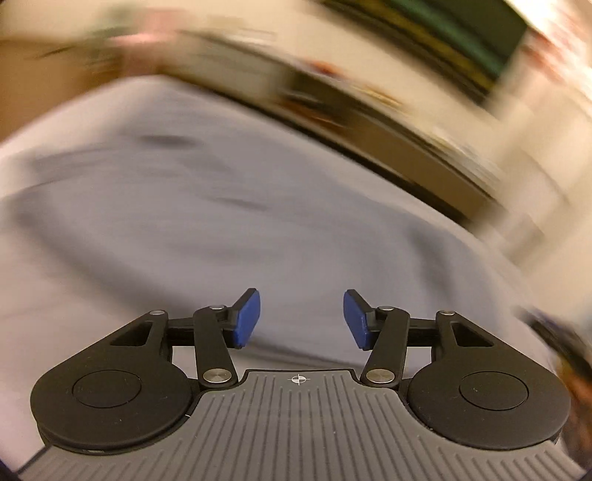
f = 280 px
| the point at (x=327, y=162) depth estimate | 0.56 m. |
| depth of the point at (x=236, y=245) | 0.31 m. |
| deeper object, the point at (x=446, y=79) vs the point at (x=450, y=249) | The point at (x=446, y=79). |
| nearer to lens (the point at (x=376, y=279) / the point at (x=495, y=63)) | The point at (x=376, y=279). |
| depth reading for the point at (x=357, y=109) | 1.53 m. |
